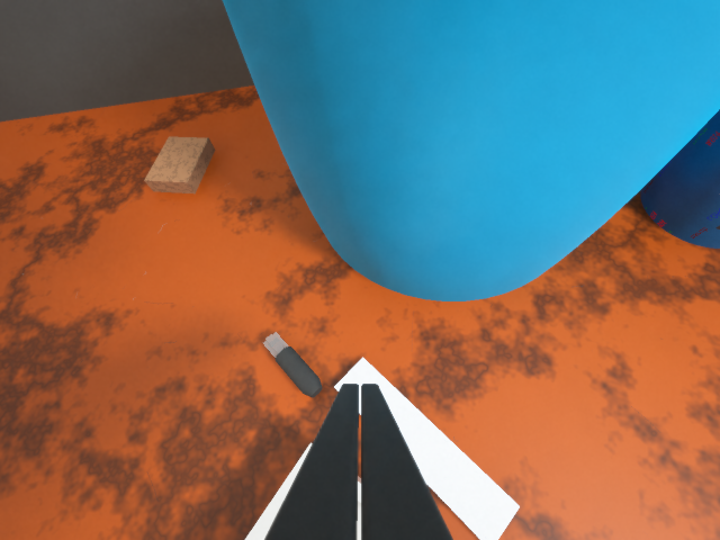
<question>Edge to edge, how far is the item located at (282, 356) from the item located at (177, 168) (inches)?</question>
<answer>6.7 inches</answer>
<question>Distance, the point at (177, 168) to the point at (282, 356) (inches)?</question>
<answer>8.3 inches</answer>
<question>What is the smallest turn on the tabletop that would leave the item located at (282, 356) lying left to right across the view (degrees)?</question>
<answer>46°</answer>
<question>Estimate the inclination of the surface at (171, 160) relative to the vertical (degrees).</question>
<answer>90°</answer>
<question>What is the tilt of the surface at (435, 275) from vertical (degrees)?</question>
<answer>7°</answer>
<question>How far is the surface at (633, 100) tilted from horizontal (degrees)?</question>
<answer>89°</answer>
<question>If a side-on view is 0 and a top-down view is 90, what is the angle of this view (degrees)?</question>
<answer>60°</answer>
